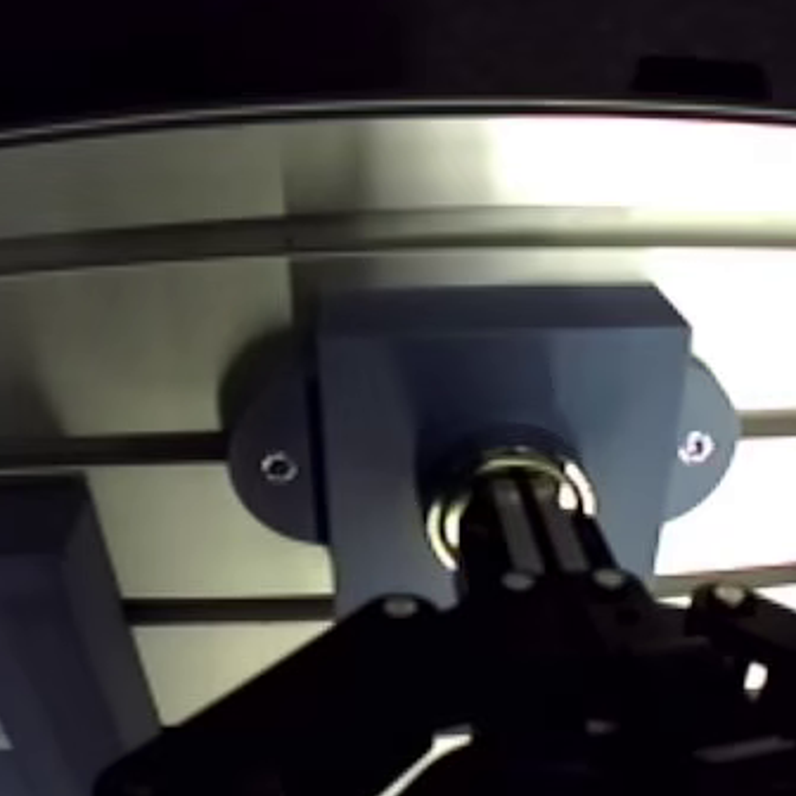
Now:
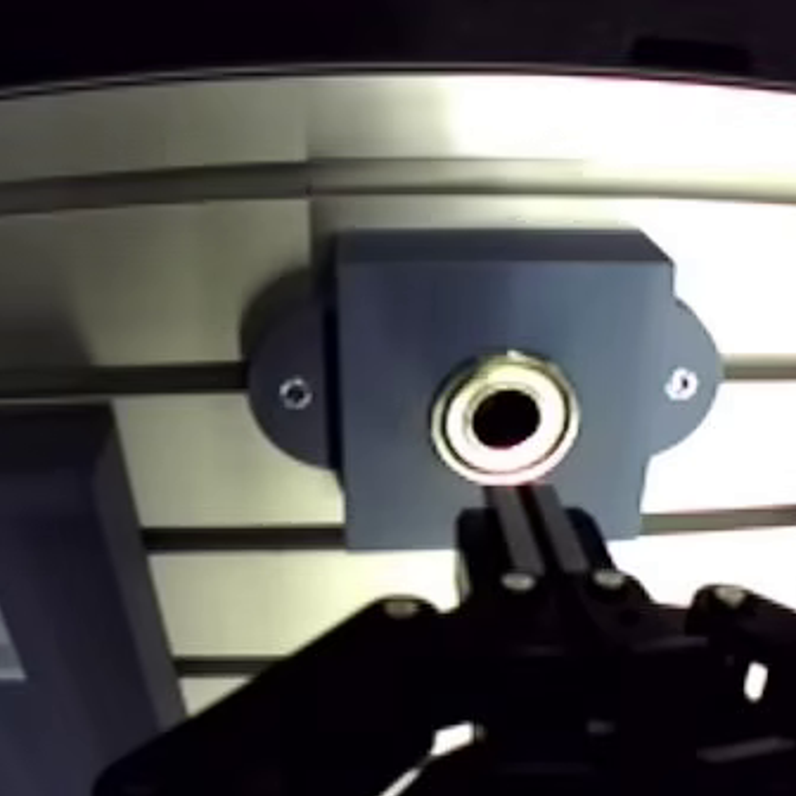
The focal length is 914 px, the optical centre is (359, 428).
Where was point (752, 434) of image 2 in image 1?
[772, 490]
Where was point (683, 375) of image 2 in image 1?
[697, 438]
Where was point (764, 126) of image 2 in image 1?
[786, 165]
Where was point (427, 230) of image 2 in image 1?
[418, 290]
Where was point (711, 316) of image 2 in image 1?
[726, 370]
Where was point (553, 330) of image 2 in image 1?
[557, 400]
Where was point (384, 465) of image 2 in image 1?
[376, 545]
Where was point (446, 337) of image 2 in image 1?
[440, 411]
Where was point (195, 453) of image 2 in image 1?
[177, 524]
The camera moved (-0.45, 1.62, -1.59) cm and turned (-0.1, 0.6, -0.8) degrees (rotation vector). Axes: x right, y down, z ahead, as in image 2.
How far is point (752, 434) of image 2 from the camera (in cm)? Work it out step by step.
Match in image 1: (772, 490)
Lens distortion: too large to triangulate
Estimated depth ≈ 23.8 cm
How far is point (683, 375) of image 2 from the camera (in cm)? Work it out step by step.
Match in image 1: (697, 438)
Lens distortion: too large to triangulate
Estimated depth ≈ 21.8 cm
